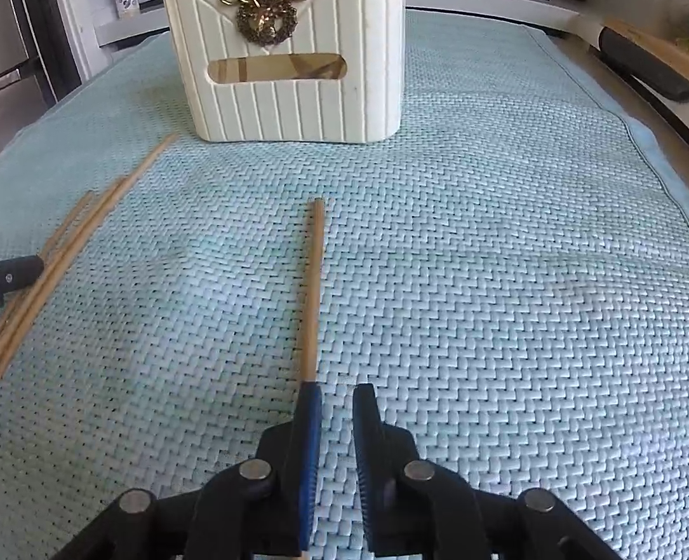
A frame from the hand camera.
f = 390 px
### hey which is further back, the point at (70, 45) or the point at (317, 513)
the point at (70, 45)

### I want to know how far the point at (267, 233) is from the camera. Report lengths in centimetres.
It's 20.8 cm away.

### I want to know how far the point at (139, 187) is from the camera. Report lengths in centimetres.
It's 25.0 cm away.

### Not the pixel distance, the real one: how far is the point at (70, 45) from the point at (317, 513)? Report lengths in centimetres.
Around 98.8 cm, point to point.

